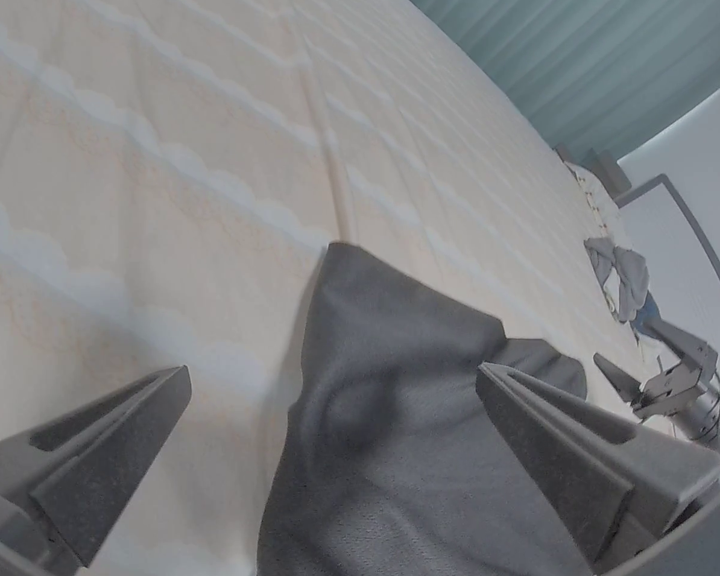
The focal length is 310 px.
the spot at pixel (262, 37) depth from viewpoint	19.8 centimeters
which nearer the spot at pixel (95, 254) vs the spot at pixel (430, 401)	The spot at pixel (95, 254)
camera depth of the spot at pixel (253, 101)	16.8 centimeters
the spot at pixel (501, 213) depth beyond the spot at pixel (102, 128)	27.9 centimeters
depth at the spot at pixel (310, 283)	15.5 centimeters
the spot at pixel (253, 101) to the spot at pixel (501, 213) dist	33.0 centimeters
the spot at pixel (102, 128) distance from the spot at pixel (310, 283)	12.6 centimeters
